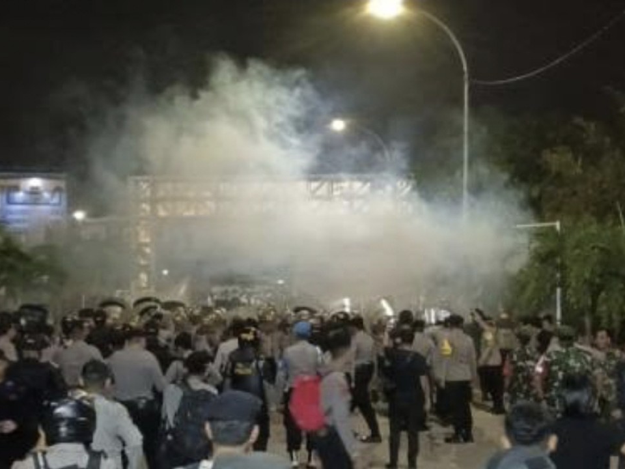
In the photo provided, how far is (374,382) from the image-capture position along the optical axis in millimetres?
18548

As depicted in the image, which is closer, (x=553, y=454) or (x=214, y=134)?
(x=553, y=454)

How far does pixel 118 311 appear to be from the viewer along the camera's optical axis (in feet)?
84.3

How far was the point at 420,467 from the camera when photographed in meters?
13.7

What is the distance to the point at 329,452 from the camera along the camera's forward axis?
31.5 ft

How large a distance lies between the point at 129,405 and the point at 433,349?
21.2 feet

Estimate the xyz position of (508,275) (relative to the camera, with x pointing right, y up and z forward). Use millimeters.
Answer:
(4250, -899, 26532)

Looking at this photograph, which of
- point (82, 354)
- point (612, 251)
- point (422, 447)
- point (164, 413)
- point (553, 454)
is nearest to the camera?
point (553, 454)

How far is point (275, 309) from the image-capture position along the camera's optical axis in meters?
29.9

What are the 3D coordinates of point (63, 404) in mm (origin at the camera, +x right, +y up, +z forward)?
(-1094, -748, 5312)

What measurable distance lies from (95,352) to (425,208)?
923 inches

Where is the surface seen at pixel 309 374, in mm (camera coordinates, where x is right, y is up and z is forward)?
(-25, -1170, 10136)

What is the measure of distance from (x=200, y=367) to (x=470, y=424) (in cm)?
759

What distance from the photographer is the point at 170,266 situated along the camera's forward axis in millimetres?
41290

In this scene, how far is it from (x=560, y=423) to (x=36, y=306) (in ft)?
58.3

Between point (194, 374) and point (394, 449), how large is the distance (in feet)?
14.6

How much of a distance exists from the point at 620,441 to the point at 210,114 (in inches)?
1189

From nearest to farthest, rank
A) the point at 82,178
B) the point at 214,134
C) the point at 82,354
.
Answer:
the point at 82,354 < the point at 214,134 < the point at 82,178

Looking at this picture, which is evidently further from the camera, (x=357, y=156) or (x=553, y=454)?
(x=357, y=156)

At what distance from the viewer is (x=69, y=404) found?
5.30m

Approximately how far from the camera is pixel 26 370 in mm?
9256

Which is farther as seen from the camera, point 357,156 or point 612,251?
point 357,156

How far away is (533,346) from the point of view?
48.2 ft
